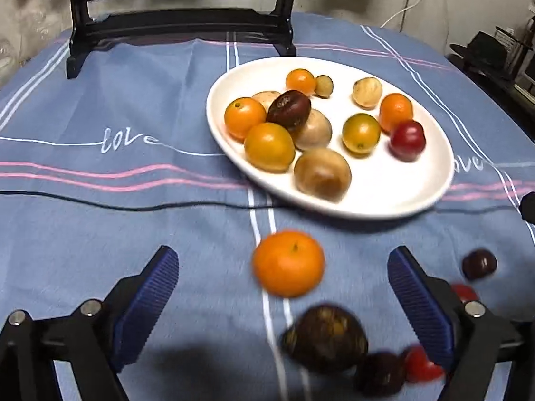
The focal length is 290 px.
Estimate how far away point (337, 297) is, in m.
0.178
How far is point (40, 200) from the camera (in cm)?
17.7
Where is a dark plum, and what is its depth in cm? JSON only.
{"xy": [379, 373], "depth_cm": 12.5}
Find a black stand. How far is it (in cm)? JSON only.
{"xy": [182, 23], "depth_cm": 40.3}
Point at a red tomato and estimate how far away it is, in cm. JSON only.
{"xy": [421, 362], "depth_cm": 12.8}
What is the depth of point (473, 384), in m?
0.040
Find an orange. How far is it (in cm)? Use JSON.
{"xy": [288, 262], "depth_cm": 16.2}
